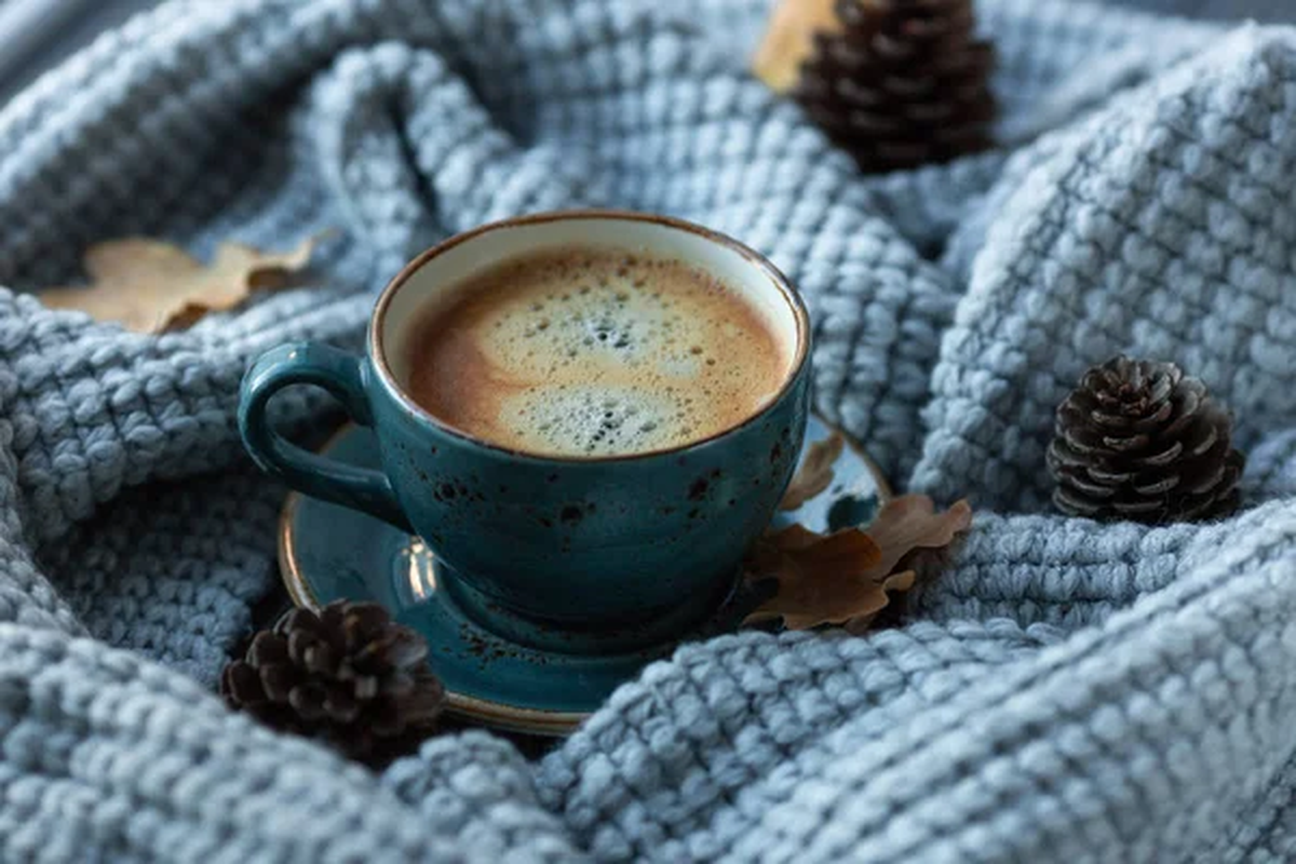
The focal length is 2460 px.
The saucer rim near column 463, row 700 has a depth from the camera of 19.8 in.
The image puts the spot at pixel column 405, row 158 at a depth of 24.9 in.
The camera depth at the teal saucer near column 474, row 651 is 20.5 in.
